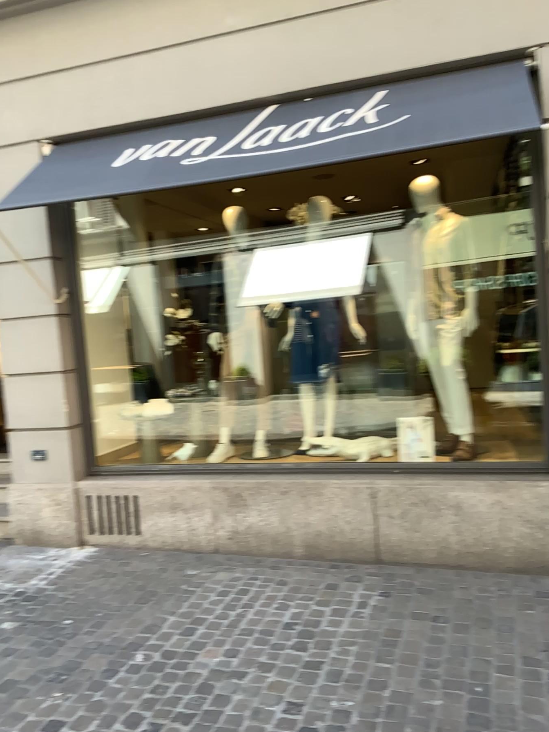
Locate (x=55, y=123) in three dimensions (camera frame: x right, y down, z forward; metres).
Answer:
(-1.51, -1.67, 4.51)

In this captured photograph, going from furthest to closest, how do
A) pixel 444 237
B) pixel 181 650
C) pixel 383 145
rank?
pixel 444 237 > pixel 383 145 > pixel 181 650

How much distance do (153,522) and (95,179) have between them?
2309 millimetres

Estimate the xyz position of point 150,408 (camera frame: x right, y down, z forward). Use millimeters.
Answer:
(-929, 320, 4904)

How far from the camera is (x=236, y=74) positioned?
13.5ft

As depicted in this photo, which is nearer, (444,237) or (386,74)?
(386,74)

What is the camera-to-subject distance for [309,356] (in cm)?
466

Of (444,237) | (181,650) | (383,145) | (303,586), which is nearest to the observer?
(181,650)

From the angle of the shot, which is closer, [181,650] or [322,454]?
[181,650]

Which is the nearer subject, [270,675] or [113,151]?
[270,675]

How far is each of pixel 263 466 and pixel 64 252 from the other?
2074 millimetres

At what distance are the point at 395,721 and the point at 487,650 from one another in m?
0.69

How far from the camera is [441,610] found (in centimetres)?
339

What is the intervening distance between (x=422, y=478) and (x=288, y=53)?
2.73 m

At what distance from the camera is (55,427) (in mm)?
4724

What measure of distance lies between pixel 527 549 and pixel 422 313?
1.62 metres

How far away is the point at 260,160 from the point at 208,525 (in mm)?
2382

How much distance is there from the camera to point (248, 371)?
16.2 feet

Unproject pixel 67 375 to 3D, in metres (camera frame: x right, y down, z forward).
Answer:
(-1.50, 0.06, 4.73)

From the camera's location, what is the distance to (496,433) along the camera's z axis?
472cm

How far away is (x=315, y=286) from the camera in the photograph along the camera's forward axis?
15.6ft

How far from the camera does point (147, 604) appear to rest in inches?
145

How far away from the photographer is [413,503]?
13.2 feet
